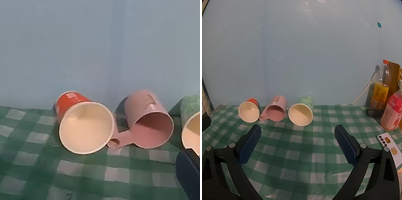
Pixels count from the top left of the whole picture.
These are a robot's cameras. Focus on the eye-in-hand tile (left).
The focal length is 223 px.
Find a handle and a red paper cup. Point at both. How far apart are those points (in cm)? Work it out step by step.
Handle: at (123, 138), depth ~ 35.1 cm
Red paper cup: at (84, 126), depth ~ 36.7 cm
Gap across the image ~ 6.6 cm
Depth gap = 36.7 - 35.1 = 1.6 cm
Straight-line distance = sqrt(gap across the image**2 + depth gap**2) = sqrt(6.6**2 + 1.6**2) = 6.8 cm
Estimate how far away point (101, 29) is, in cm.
39.9
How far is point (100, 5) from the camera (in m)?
0.38
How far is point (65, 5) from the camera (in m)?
0.39
